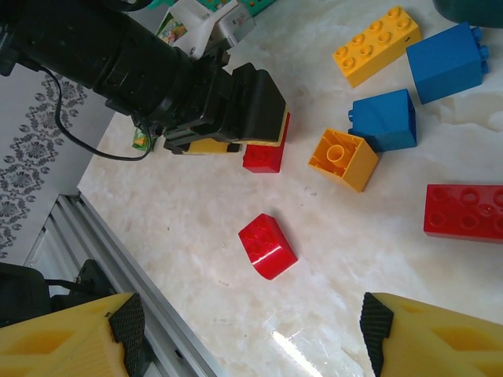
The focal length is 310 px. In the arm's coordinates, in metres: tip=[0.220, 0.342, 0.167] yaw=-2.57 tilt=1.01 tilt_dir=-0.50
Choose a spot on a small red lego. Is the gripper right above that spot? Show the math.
Small red lego: pixel (267, 245)
Spot straight below the gripper: (390, 312)
Gap right in the image ≈ -0.084 m
Gap up in the image ≈ 0.053 m
Image right, in the arm's axes = (cos(yaw), sin(yaw)) = (cos(-2.57), sin(-2.57)) = (-0.841, -0.541)
Image up, in the arm's axes = (-sin(yaw), cos(yaw)) = (0.541, -0.841)
Move = gap right * image right + gap up * image up = -0.084 * (-0.841, -0.541) + 0.053 * (0.541, -0.841) = (0.099, 0.001) m
Goal = tip + move = (0.220, 0.342) + (0.099, 0.001) = (0.319, 0.343) m
Length of the move = sqrt(0.099^2 + 0.001^2) = 0.099 m
Lined up (within 0.02 m)? 0.099 >= 0.02, so no
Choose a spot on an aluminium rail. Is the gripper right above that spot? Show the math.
Aluminium rail: pixel (118, 259)
Spot straight below the gripper: (390, 312)
Gap right in the image ≈ -0.344 m
Gap up in the image ≈ 0.070 m
Image right, in the arm's axes = (cos(yaw), sin(yaw)) = (cos(-2.57), sin(-2.57)) = (-0.841, -0.541)
Image up, in the arm's axes = (-sin(yaw), cos(yaw)) = (0.541, -0.841)
Move = gap right * image right + gap up * image up = -0.344 * (-0.841, -0.541) + 0.070 * (0.541, -0.841) = (0.327, 0.127) m
Goal = tip + move = (0.220, 0.342) + (0.327, 0.127) = (0.547, 0.469) m
Length of the move = sqrt(0.327^2 + 0.127^2) = 0.351 m
Lined up (within 0.02 m)? 0.351 >= 0.02, so no
